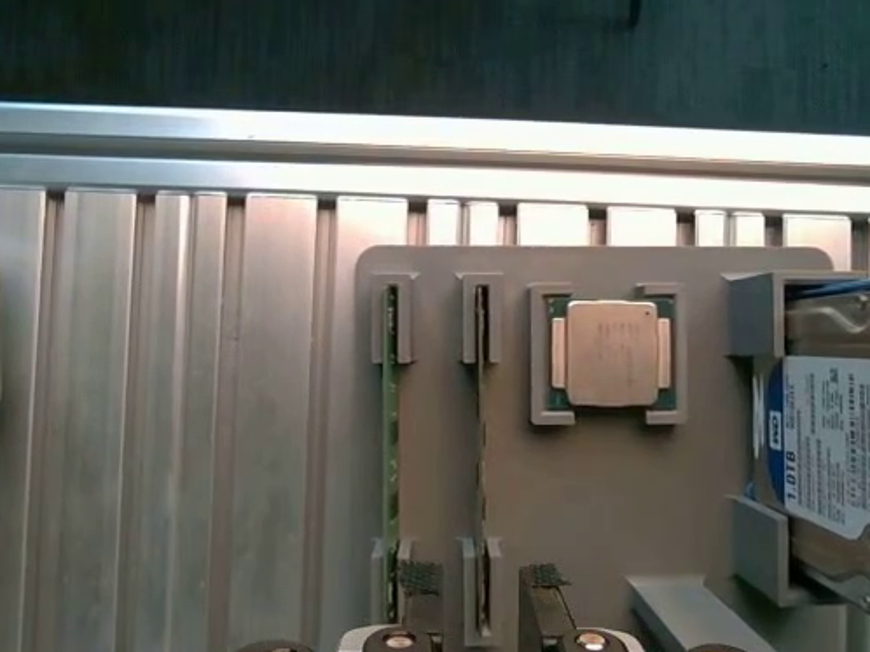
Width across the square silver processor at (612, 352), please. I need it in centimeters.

3.8

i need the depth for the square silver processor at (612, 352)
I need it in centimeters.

28.1

